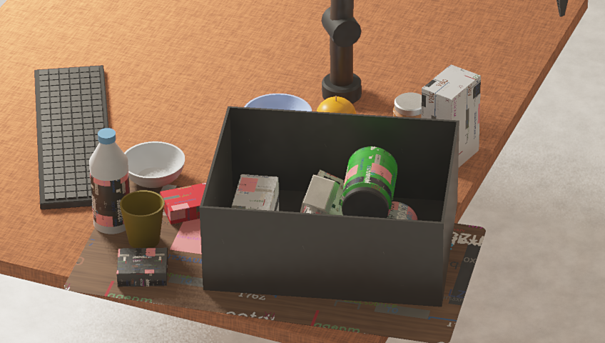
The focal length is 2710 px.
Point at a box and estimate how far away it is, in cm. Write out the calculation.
Position in the image: (182, 203)
Edges: (163, 208), (200, 200)
Span in the image = √((200 − 163)² + (208 − 200)²) = 38 px
Real span ≈ 6.5 cm
Distance from the camera = focal length × real span / span in the image = 2710 × 6.5 / 38 = 463.6 cm
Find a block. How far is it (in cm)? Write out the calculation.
Position in the image: (321, 194)
Edges: (315, 208), (326, 179)
Span in the image = √((326 − 315)² + (208 − 179)²) = 31 px
Real span ≈ 5.3 cm
Distance from the camera = focal length × real span / span in the image = 2710 × 5.3 / 31 = 463.3 cm
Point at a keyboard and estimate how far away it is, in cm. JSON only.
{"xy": [68, 132], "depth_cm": 488.1}
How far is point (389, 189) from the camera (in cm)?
452.3
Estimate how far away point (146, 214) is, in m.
4.642
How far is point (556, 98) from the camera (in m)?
6.319
